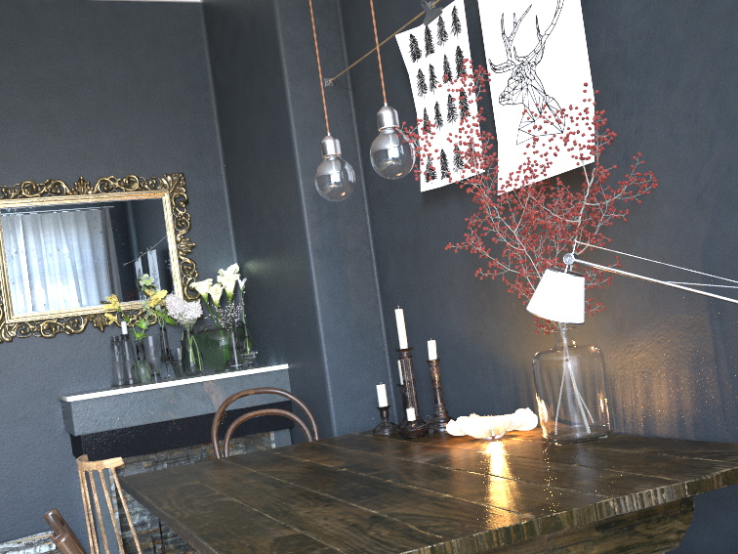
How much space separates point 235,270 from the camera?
4587 mm

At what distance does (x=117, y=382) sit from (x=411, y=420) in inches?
82.1

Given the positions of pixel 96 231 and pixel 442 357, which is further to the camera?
pixel 96 231

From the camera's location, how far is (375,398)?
12.1ft

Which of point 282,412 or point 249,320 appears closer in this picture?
point 282,412

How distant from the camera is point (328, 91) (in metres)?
3.76

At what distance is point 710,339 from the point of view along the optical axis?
2.07 m

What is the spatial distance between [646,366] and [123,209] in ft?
9.77

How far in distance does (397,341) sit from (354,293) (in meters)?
0.28

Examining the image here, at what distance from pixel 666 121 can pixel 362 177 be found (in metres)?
1.81

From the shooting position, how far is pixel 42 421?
417 cm

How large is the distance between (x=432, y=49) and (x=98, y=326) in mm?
2292

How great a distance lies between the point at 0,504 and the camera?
13.3 ft

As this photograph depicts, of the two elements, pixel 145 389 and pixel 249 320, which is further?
pixel 249 320

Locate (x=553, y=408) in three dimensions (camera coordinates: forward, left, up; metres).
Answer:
(2.12, -0.45, -0.32)

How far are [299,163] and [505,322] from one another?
1.26 m

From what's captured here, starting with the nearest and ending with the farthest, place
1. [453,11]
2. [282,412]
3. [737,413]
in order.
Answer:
[737,413] → [453,11] → [282,412]

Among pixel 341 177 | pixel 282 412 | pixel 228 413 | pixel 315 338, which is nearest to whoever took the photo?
pixel 341 177

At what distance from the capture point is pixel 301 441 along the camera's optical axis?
13.1 ft

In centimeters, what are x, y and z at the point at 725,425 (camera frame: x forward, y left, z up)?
(205, -85, -35)

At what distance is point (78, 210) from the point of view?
14.2 ft

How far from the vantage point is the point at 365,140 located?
3730 mm

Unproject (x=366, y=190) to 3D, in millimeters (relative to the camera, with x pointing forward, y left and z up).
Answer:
(3772, 11, 375)
